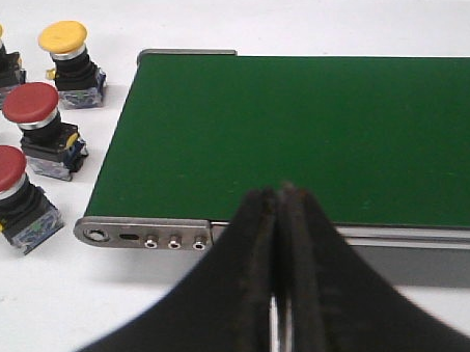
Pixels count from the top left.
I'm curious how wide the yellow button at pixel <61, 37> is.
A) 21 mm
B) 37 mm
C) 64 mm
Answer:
B
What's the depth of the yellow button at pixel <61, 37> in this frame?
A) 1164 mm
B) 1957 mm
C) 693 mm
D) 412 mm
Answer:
D
